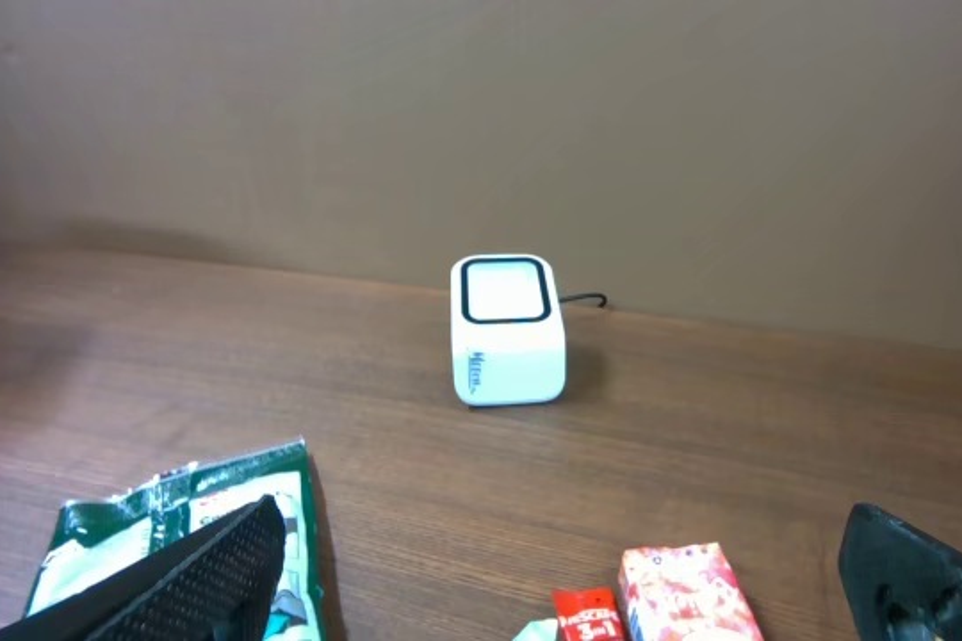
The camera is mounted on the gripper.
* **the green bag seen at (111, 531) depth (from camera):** 324 mm
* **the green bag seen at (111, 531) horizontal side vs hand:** Left
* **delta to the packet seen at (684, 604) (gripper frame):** Right: 57 mm, then down: 163 mm, then forward: 119 mm
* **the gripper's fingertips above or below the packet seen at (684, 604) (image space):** Above
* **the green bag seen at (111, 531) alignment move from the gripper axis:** Left: 257 mm, then down: 172 mm
